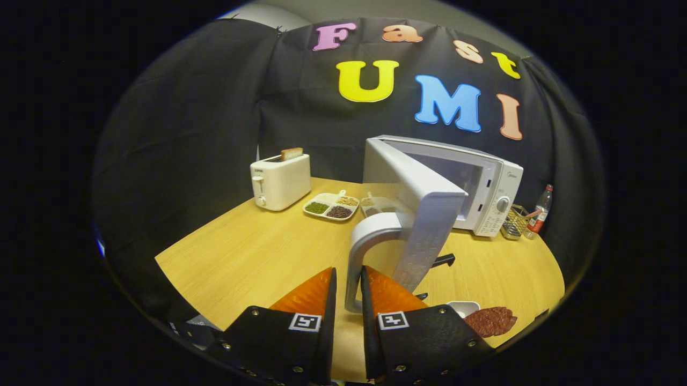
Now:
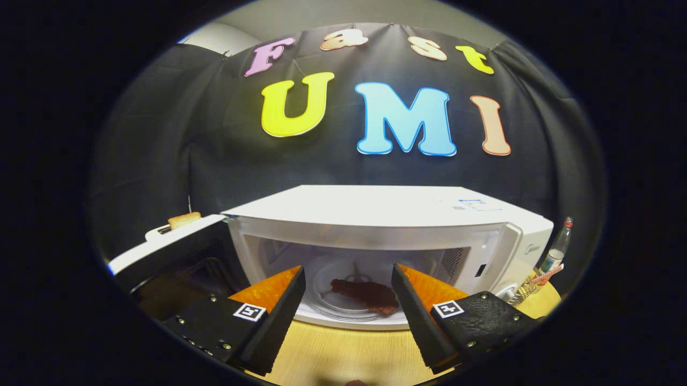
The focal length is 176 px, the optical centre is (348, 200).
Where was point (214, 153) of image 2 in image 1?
[291, 109]
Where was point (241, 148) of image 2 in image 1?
[320, 107]
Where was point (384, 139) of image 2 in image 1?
[432, 114]
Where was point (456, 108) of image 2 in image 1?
[485, 101]
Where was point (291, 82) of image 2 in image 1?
[363, 63]
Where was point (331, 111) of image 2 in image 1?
[395, 89]
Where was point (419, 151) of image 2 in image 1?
[455, 125]
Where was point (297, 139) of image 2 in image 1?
[368, 105]
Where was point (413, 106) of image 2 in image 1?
[454, 95]
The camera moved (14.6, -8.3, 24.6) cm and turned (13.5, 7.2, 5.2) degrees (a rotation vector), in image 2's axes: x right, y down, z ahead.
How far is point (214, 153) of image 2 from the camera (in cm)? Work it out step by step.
Match in image 1: (291, 109)
Lens distortion: too large to triangulate
Estimated depth ≈ 57.8 cm
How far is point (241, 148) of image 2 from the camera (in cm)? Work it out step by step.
Match in image 1: (320, 107)
Lens distortion: too large to triangulate
Estimated depth ≈ 57.5 cm
